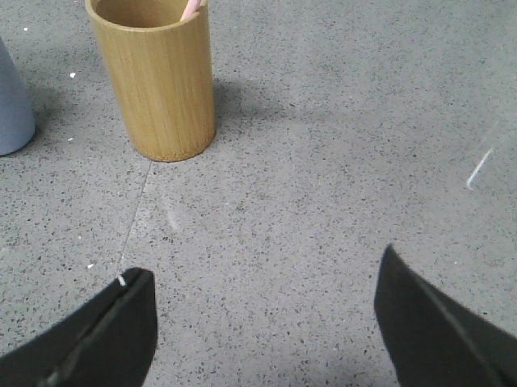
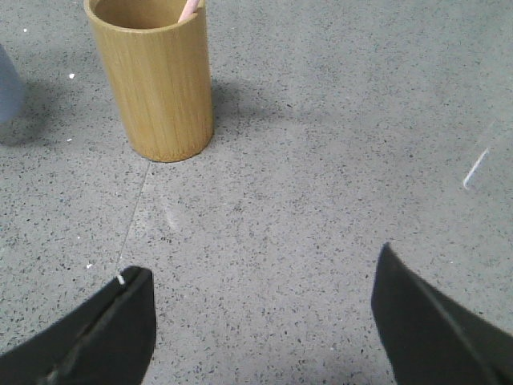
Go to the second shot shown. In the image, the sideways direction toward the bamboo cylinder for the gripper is left.
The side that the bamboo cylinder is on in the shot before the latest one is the left.
